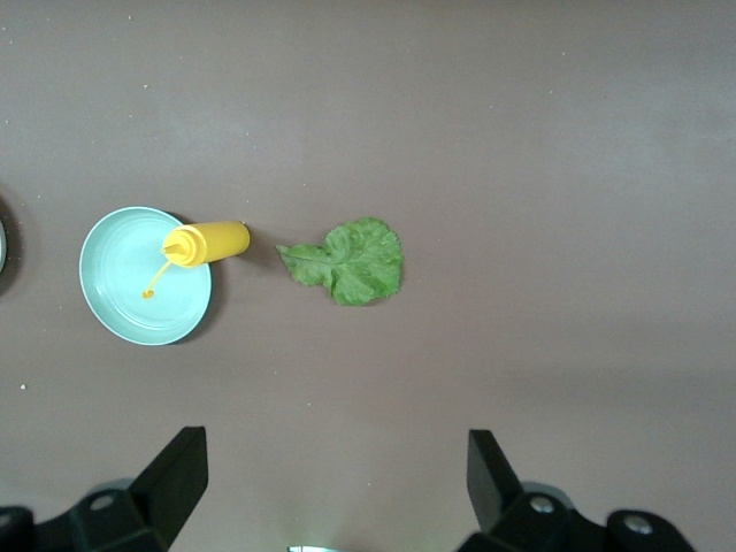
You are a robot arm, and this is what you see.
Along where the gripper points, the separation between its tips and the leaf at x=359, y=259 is 438 mm.
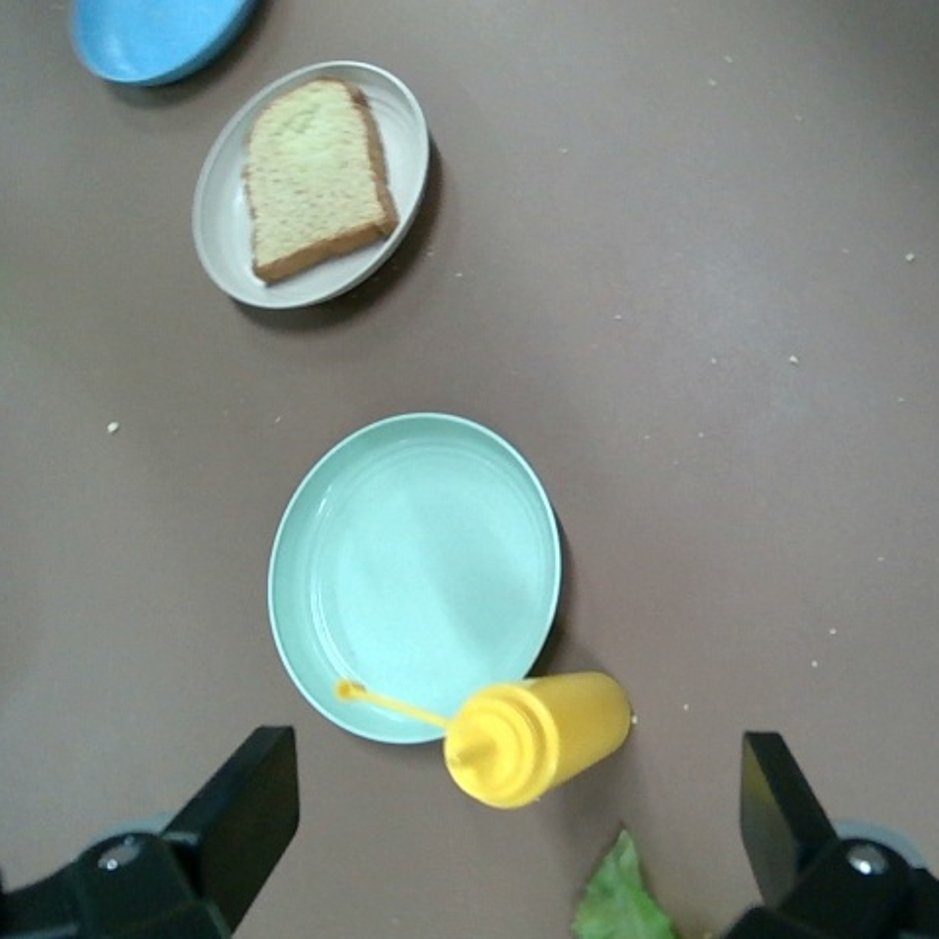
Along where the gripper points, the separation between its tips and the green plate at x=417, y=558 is 314 mm.
